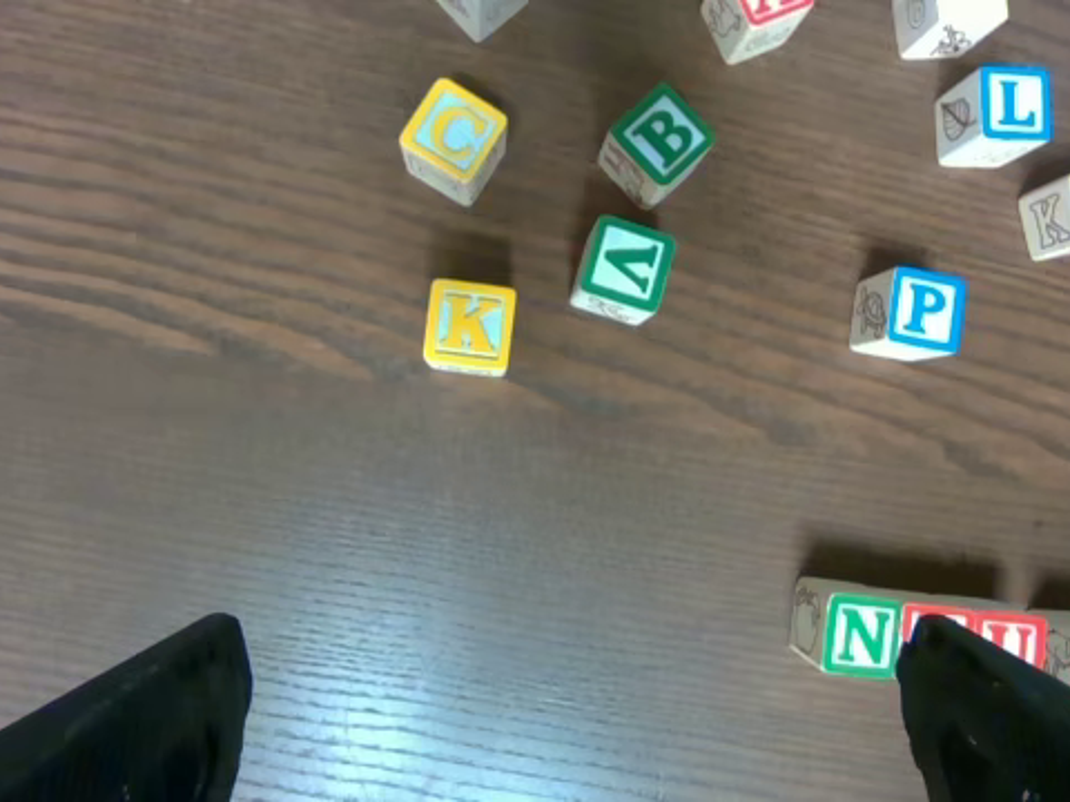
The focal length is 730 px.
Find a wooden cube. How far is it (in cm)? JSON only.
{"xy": [997, 108], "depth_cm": 28.6}
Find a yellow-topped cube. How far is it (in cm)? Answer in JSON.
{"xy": [471, 308], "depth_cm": 25.8}
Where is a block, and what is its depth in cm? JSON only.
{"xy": [660, 137], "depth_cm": 26.9}
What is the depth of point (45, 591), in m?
0.266
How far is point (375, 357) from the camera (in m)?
0.283
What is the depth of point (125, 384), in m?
0.272
